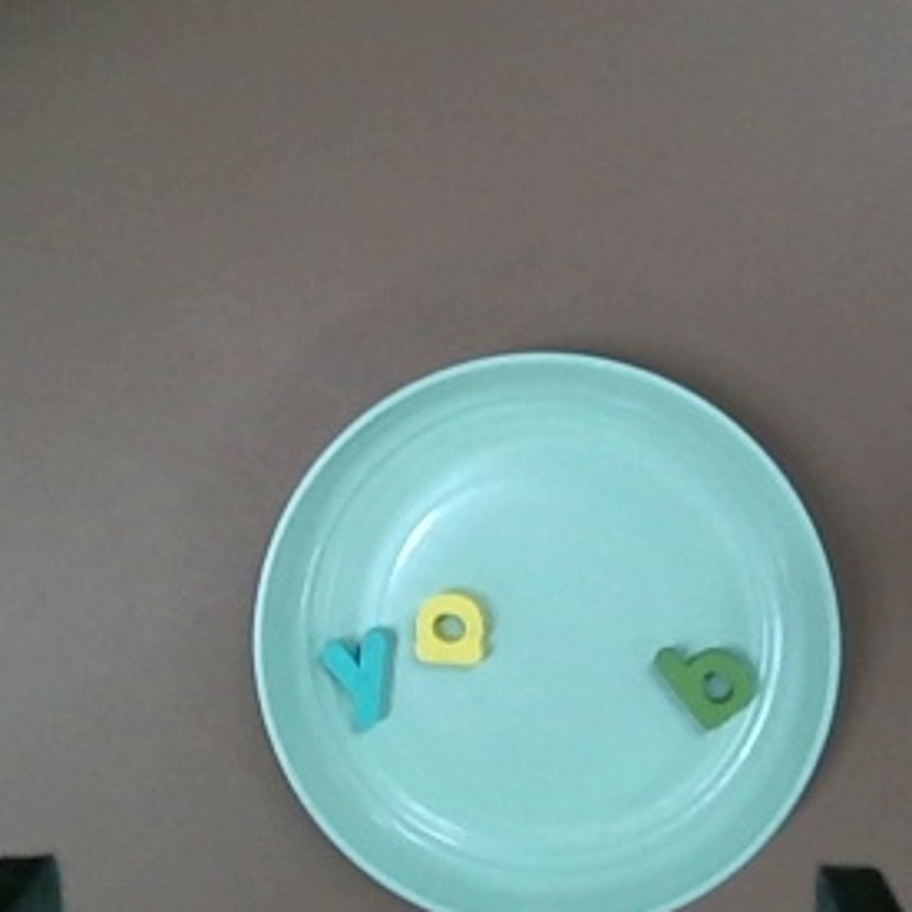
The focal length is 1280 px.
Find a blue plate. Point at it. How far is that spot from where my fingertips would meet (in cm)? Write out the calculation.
Where the fingertips would meet: pixel (449, 893), depth ~ 16.4 cm
Blue plate: pixel (536, 788), depth ~ 45.4 cm
Ahead = object depth - fingertip depth = 45.4 - 16.4 = 29.0 cm
Right of the fingertips ~ 1.2 cm
Down from the fingertips ~ 6.8 cm
Distance = sqrt(ahead**2 + right**2 + down**2) = sqrt(29.0**2 + 1.2**2 + 6.8**2) = 29.8 cm
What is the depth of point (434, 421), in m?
0.44
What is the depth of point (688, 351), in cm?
44.8
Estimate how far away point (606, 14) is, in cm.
44.7
